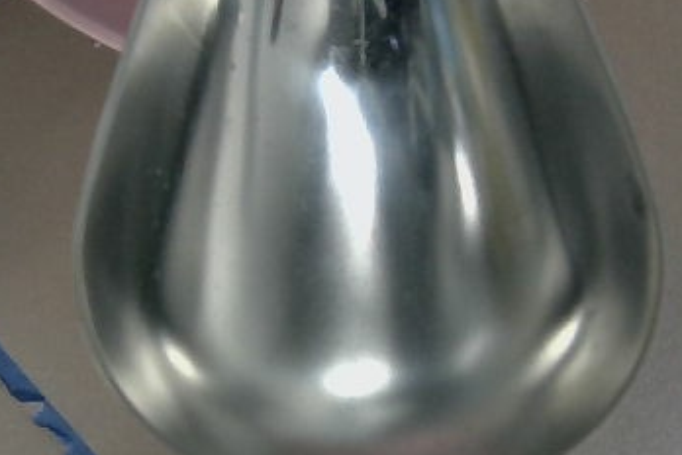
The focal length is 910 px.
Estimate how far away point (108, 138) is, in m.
0.137
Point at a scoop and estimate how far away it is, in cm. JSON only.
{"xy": [367, 244], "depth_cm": 11.5}
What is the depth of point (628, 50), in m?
0.310
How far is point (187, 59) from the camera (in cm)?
13.2
